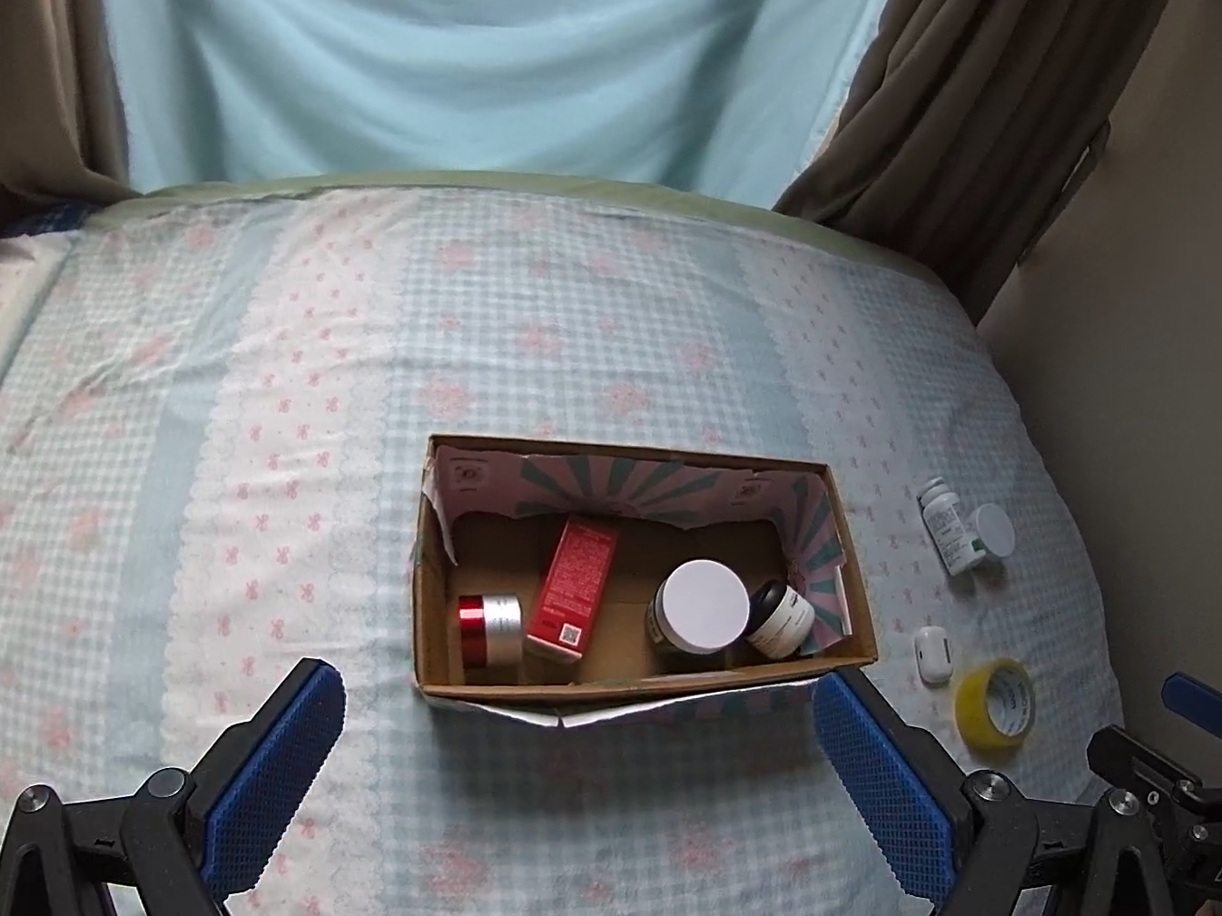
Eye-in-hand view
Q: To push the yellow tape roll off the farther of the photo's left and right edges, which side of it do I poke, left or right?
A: Right
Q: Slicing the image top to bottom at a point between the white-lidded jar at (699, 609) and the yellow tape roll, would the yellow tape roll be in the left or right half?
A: Right
